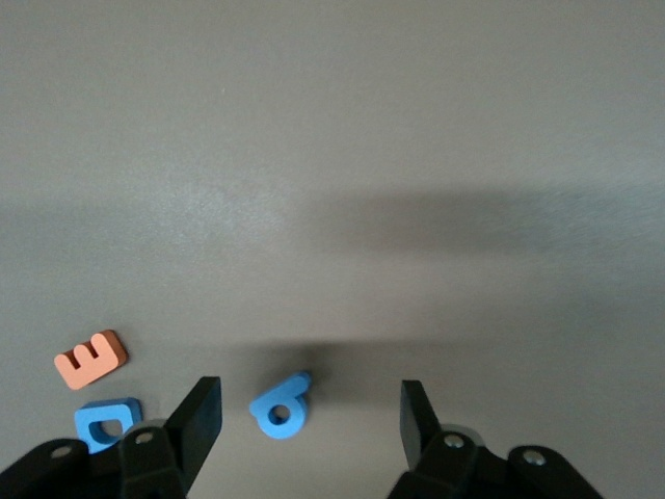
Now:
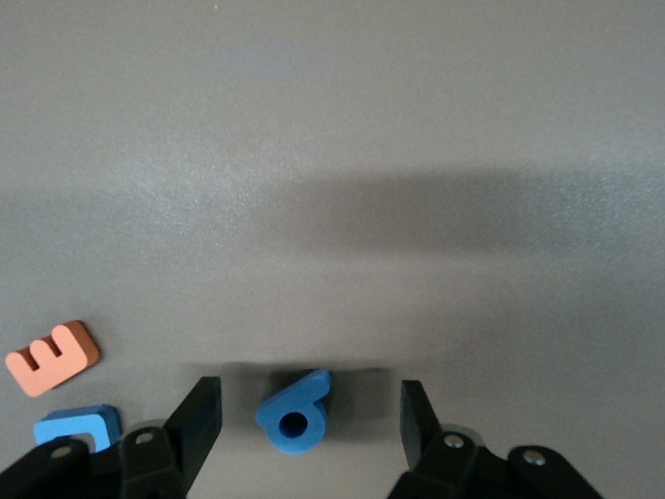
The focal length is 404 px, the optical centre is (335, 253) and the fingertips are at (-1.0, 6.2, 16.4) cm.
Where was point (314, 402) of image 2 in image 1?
[295, 397]
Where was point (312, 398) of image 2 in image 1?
[294, 394]
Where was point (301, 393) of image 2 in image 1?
[285, 389]
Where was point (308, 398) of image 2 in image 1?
[290, 394]
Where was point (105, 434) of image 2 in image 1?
[130, 420]
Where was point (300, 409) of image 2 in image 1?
[284, 402]
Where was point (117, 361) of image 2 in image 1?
[141, 362]
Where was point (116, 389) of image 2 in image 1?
[139, 385]
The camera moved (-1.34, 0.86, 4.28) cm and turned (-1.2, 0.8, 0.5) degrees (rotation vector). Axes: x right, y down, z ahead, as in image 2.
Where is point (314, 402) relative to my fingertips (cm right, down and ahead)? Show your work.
Same point in image 1: (295, 397)
Lens distortion: small
With the camera's turn undone = (295, 397) rotated by (1.2, -0.8, -0.5) degrees = (291, 388)
Shift in x = 291 - 314 = -23 px
Pixels from centre = 291 - 335 = -44 px
Depth = (focal length * move right - pixels from centre * move ahead) / shift = (404 * (-1.34) - (-44) * 4.28) / (-23) = (-541.36 - (-188.32)) / (-23) = -353.04 / (-23) = 15.3 cm
Right of the camera = (x - centre x) * depth / focal length = (314 - 335) * 15.3 / 404 = -0.8 cm
Down from the camera = (y - centre y) * depth / focal length = (402 - 253) * 15.3 / 404 = 5.6 cm
From the fingertips = (right, down, depth) - fingertips = (-0.8, 5.6, 15.3) - (-1.0, 6.2, 16.4) = (0.2, -0.6, -1.1) cm
Between the fingers? yes
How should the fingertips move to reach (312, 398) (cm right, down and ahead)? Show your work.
Same point in image 1: (294, 394)
Lens distortion: small
With the camera's turn undone = (294, 394) rotated by (1.2, -0.8, -0.5) degrees = (290, 385)
Shift in x = 290 - 312 = -22 px
Pixels from centre = 290 - 335 = -45 px
Depth = (focal length * move right - pixels from centre * move ahead) / shift = (404 * (-1.34) - (-45) * 4.28) / (-22) = (-541.36 - (-192.6)) / (-22) = -348.76 / (-22) = 15.9 cm
Right of the camera = (x - centre x) * depth / focal length = (312 - 335) * 15.9 / 404 = -0.9 cm
Down from the camera = (y - centre y) * depth / focal length = (398 - 253) * 15.9 / 404 = 5.7 cm
From the fingertips = (right, down, depth) - fingertips = (-0.9, 5.7, 15.9) - (-1.0, 6.2, 16.4) = (0.1, -0.5, -0.5) cm
Between the fingers? yes
